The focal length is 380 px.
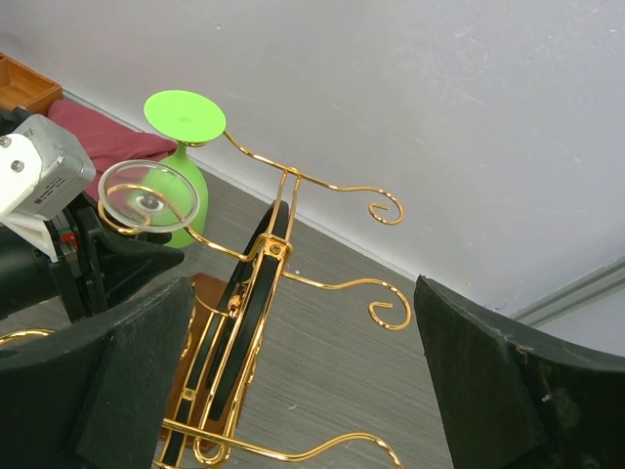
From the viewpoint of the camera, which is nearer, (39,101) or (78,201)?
(78,201)

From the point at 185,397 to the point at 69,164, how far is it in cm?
31.5

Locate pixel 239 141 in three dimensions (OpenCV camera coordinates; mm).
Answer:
(-114, -166, 650)

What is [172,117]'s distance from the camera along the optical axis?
1.180 ft

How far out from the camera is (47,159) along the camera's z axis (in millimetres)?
192

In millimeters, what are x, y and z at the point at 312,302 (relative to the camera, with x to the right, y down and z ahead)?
(9, 101, 612)

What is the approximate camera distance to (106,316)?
101mm

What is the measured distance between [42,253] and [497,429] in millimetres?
266

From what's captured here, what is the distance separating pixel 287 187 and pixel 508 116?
36.0 cm

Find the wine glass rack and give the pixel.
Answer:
[262, 283]

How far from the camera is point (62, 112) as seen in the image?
59.0 cm

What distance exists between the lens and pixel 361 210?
2.230 ft

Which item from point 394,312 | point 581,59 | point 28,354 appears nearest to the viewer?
point 28,354

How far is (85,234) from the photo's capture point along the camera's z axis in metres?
0.24

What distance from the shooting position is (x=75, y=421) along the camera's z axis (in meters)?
0.08

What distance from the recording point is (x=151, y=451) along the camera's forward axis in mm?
113

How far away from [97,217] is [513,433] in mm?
252

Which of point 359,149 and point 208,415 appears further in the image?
point 359,149
